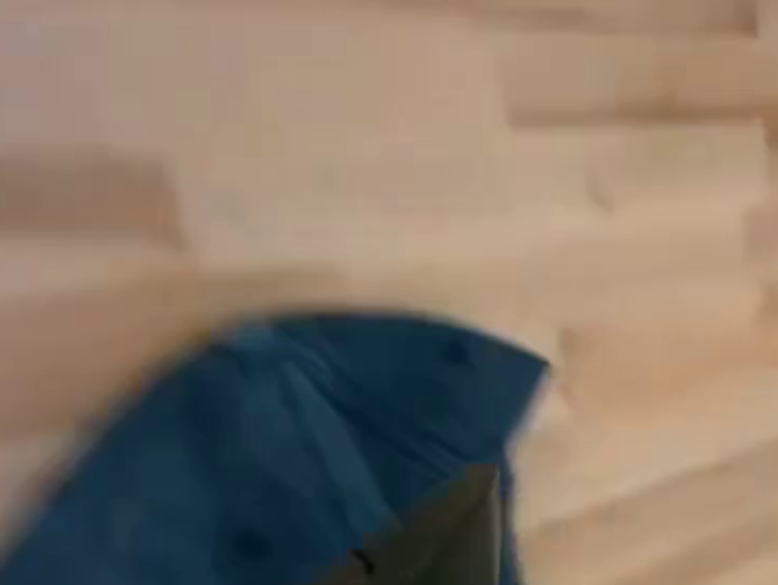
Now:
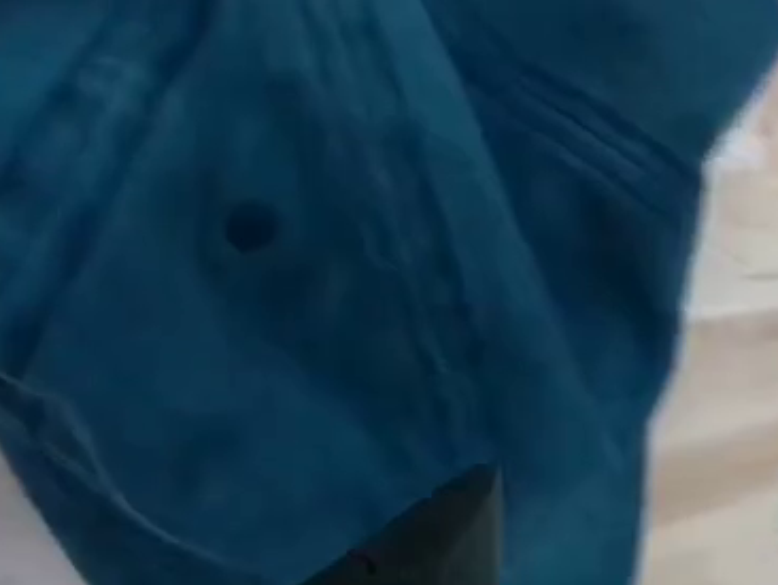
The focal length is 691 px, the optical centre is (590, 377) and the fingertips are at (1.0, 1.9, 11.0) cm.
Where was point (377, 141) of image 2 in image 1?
[313, 496]
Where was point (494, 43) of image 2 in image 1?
[389, 405]
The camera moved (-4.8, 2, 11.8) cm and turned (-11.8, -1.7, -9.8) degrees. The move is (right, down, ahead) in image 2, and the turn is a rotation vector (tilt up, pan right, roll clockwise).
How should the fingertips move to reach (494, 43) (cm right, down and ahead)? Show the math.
In image 1: (389, 405)
Lens distortion: small
Without the rotation = (389, 405) rotated by (11.8, 1.7, 9.8) degrees = (418, 229)
Parallax in y = 229 - 43 = 186 px
Pixels from centre = 229 - 377 = -148 px
Depth = (focal length * move down - pixels from centre * move ahead) / parallax = (691 * 2 - (-148) * 11.8) / 186 = (1382 - (-1746.4)) / 186 = 3128.4 / 186 = 16.8 cm
Right of the camera = (x - centre x) * depth / focal length = (494 - 590) * 16.8 / 691 = -2.3 cm
Down from the camera = (y - centre y) * depth / focal length = (43 - 377) * 16.8 / 691 = -8.1 cm
From the fingertips = (right, down, depth) - fingertips = (-2.3, -8.1, 16.8) - (1.0, 1.9, 11.0) = (-3.3, -10.0, 5.8) cm
Between the fingers? no
